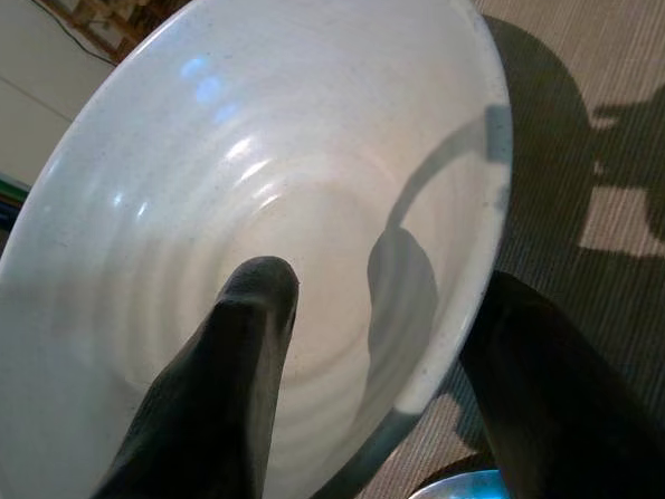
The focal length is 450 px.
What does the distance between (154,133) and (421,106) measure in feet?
0.350

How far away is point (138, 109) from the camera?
0.555 feet

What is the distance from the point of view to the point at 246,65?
6.33 inches

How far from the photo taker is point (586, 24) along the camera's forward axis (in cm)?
13.8

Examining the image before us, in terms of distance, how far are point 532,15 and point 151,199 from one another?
0.153 metres

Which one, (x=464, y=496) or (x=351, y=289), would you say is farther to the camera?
(x=351, y=289)

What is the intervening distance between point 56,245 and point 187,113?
0.069m

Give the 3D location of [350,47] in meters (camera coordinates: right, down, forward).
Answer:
(0.005, -0.060, 0.134)

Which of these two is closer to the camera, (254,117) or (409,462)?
(409,462)

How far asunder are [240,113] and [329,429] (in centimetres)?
11.6

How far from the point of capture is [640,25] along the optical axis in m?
0.129

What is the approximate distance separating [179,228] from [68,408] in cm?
7.3

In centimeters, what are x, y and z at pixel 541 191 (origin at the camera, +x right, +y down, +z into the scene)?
(5.8, -1.6, 12.4)

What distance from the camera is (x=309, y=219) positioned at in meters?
0.154

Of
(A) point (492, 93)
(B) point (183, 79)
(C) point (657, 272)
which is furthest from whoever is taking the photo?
(B) point (183, 79)

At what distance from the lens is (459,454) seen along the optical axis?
0.358 feet

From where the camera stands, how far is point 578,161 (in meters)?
0.122

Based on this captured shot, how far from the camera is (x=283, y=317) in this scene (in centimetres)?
8.8

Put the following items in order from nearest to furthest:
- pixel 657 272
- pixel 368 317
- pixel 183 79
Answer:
pixel 657 272
pixel 368 317
pixel 183 79

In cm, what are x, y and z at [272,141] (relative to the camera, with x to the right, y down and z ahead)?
(-2.3, -4.0, 16.8)

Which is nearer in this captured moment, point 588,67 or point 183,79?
point 588,67

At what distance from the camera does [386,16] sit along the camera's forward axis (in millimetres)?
116

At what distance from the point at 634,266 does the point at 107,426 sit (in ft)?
0.527
